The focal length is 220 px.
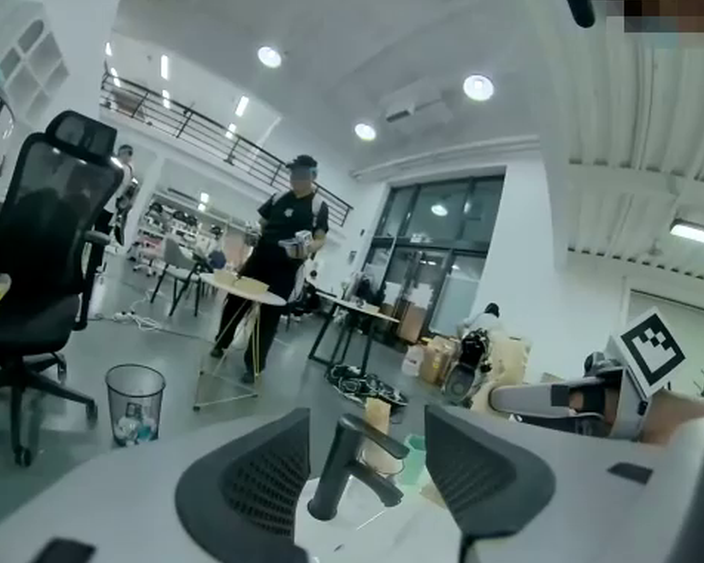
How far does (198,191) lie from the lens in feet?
16.568

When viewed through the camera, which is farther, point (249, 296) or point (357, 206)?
point (357, 206)

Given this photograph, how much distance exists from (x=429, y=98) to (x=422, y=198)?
2534 mm

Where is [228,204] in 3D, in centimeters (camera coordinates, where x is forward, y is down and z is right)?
(560.8, -209.1, -334.1)

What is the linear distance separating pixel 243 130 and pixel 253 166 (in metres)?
1.220

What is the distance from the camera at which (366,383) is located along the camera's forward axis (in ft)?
6.226

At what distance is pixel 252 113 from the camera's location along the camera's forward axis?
17.450 ft

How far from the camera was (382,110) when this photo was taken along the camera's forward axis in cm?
480.1

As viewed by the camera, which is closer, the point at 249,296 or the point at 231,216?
the point at 249,296

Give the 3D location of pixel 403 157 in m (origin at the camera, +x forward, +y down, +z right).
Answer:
(5.881, -3.576, 1.393)

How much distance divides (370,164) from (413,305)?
4.741 meters

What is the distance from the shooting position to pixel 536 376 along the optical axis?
2531 millimetres

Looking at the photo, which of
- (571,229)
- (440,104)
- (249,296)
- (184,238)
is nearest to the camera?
(249,296)

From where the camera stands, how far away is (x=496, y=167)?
4.027m

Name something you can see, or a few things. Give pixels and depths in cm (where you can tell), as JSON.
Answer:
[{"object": "person", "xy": [290, 235]}, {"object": "faucet", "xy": [343, 466], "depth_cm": 27.1}]

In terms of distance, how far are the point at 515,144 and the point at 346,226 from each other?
5.179 metres

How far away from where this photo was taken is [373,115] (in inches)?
202.16

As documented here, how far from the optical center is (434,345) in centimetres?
338.6
